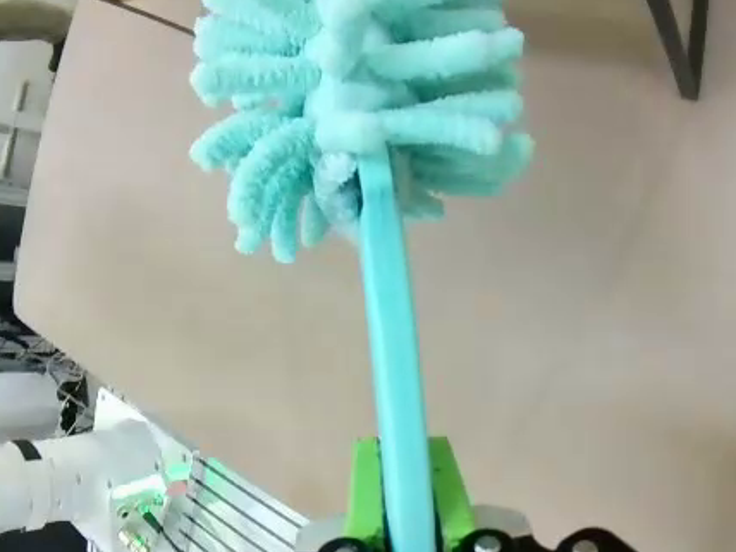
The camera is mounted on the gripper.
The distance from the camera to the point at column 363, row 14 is 12 cm.
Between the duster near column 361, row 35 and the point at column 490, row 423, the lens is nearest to the duster near column 361, row 35.
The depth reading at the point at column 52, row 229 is 74 cm.
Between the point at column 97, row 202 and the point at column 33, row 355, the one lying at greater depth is the point at column 33, row 355.
